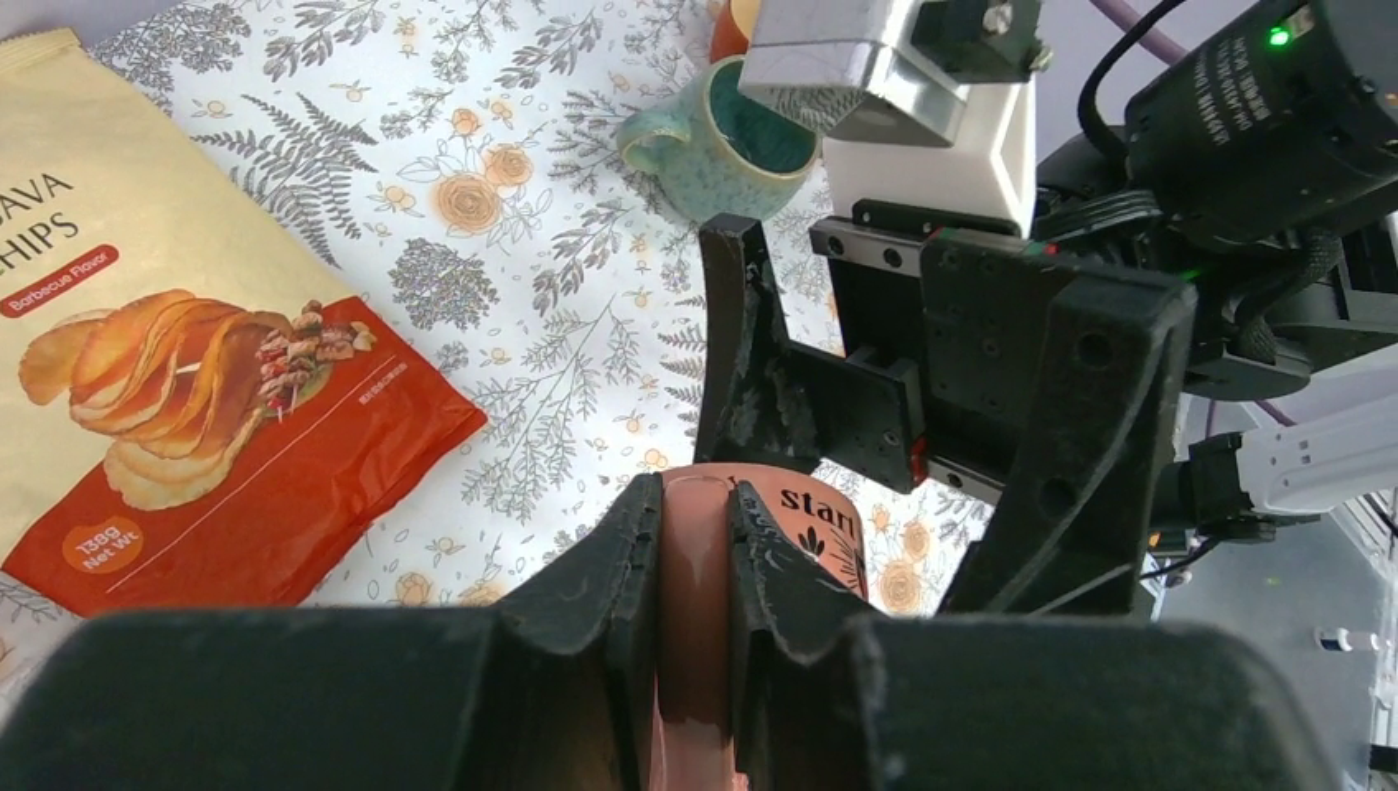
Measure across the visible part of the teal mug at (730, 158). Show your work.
Physical span: about 10.3 cm
Edges: (671, 98), (780, 209)
Span in the image = sqrt((780 - 671)^2 + (209 - 98)^2) = 156 px
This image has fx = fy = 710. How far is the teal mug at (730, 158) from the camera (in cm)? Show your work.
Distance = focal length * physical span / span in the image = 710 * 10.3 / 156 = 46.9 cm
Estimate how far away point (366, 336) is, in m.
0.383
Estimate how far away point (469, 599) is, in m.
0.396
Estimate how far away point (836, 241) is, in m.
0.208
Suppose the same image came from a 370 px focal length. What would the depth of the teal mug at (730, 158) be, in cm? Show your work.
Distance = focal length * physical span / span in the image = 370 * 10.3 / 156 = 24.4 cm
